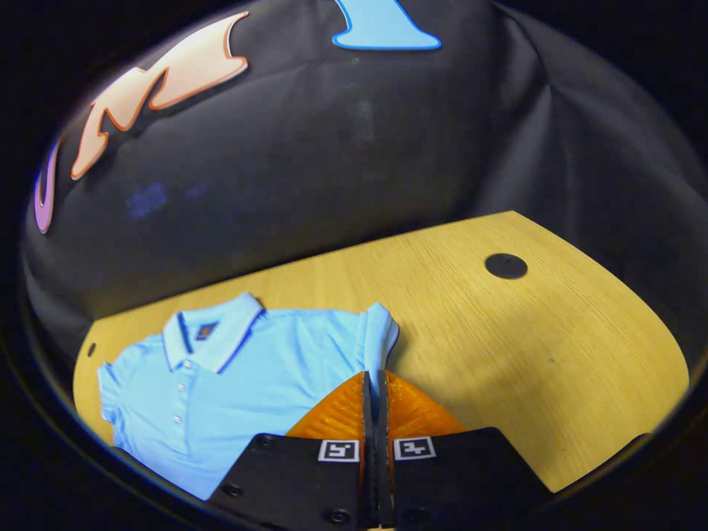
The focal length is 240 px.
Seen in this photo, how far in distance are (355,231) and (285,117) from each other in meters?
0.216

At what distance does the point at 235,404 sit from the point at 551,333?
28.4 cm

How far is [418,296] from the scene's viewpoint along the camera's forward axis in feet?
0.744

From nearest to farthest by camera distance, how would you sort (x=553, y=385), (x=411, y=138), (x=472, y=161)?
(x=553, y=385) < (x=411, y=138) < (x=472, y=161)

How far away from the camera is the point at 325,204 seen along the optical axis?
315 millimetres

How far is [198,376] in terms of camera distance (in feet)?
0.580

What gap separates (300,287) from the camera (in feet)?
0.942

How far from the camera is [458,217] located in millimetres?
386

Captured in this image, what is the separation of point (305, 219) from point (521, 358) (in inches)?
12.26

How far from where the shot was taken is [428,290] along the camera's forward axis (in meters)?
0.230

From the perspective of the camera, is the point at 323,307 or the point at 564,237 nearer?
the point at 323,307

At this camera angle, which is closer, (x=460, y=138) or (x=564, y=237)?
(x=460, y=138)

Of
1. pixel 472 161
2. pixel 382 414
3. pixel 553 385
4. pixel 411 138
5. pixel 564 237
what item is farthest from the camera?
pixel 564 237

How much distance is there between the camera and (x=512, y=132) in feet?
1.007

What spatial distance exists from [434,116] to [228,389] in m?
0.456

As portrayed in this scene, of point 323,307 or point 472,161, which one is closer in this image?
point 323,307

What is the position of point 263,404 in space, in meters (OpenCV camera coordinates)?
(-0.076, 0.124, 0.148)

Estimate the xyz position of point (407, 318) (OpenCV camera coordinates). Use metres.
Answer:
(0.048, 0.055, 0.205)

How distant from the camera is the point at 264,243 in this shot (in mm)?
326

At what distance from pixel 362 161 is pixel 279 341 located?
0.269 metres

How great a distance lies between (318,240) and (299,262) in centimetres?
4.6

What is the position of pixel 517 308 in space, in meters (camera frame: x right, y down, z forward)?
(0.152, 0.046, 0.179)

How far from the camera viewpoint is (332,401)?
97 millimetres
